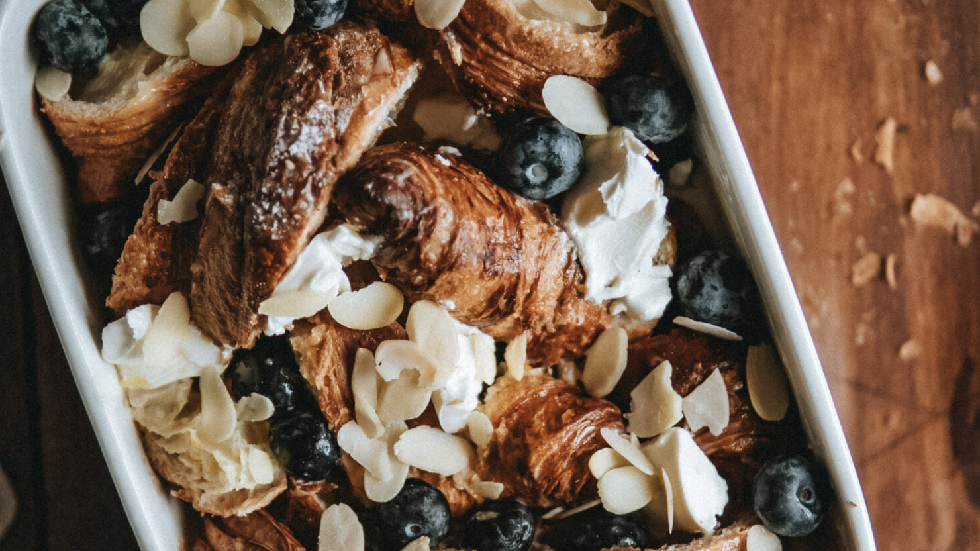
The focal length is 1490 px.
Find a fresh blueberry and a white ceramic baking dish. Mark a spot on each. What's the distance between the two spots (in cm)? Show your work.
Fresh blueberry: pixel (598, 534), depth ≈ 33.1 cm
White ceramic baking dish: pixel (161, 527), depth ≈ 33.5 cm
Difference in the image plane ≈ 9.8 cm
Depth difference = 33.5 − 33.1 = 0.4 cm
Total distance = √(difference in the image plane² + depth difference²) = √(9.8² + 0.4²) = 9.8 cm
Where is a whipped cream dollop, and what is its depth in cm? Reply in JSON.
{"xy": [620, 225], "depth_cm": 32.5}
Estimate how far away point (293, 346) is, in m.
0.326
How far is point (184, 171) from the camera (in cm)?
32.3
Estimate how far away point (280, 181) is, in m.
0.305
